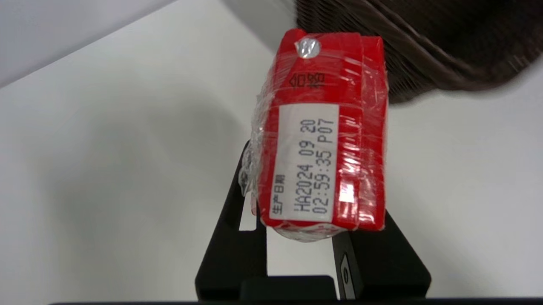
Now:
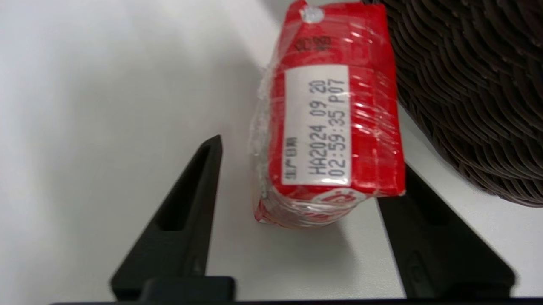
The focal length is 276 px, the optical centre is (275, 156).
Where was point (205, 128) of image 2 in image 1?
[220, 100]
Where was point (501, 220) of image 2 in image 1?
[401, 123]
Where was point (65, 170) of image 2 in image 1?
[147, 135]
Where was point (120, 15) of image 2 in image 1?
[155, 44]
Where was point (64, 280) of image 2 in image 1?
[161, 188]
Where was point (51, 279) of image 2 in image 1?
[155, 188]
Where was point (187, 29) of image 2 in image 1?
[197, 45]
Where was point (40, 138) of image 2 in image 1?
[128, 120]
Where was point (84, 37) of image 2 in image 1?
[137, 60]
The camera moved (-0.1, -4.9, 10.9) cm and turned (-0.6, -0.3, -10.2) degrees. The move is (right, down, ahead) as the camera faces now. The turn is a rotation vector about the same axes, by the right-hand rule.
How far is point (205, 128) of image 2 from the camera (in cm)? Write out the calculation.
Match in image 1: (220, 100)
Lens distortion: small
Without the rotation = (220, 100) rotated by (0.6, 0.3, 10.2) degrees = (232, 88)
Shift in y = 88 - 128 = -40 px
Pixels from centre = 88 - 156 = -68 px
Depth = (focal length · move down - pixels from centre · move ahead) / shift = (276 · (-4.9) - (-68) · 10.9) / (-40) = (-1352.4 - (-741.2)) / (-40) = -611.2 / (-40) = 15.3 cm
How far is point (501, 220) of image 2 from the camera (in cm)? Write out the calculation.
Match in image 1: (401, 123)
Lens distortion: small
Without the rotation = (401, 123) rotated by (0.6, 0.3, 10.2) degrees = (407, 143)
Shift in x = 407 - 501 = -94 px
Pixels from centre = 407 - 275 = 132 px
Depth = (focal length · move right - pixels from centre · move ahead) / shift = (276 · (-0.1) - 132 · 10.9) / (-94) = (-27.6 - 1438.8) / (-94) = -1466.4 / (-94) = 15.6 cm
